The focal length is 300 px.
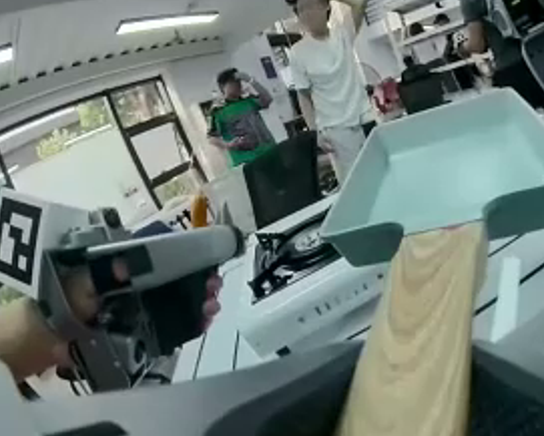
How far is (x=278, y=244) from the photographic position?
56.8 cm

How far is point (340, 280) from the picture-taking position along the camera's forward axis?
0.370 metres

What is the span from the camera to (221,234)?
23.4cm

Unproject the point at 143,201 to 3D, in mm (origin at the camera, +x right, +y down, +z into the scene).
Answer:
(-1977, -219, 4970)

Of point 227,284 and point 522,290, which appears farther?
point 227,284

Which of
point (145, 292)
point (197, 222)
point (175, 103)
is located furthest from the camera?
point (175, 103)

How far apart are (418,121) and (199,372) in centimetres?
49.0

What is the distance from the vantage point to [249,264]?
21.77 inches

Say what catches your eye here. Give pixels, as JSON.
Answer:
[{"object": "frying pan", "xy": [456, 167]}]

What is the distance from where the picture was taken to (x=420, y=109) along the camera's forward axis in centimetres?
272.0

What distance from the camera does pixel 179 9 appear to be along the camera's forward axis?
3614 mm

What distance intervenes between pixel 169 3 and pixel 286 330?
13.633 feet

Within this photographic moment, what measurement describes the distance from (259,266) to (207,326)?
26.1 centimetres

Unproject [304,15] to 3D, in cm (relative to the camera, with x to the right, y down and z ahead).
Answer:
(9.7, -113.2, 154.7)

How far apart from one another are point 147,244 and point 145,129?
5.399 m

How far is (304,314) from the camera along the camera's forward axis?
378 millimetres

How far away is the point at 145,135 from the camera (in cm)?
506.8
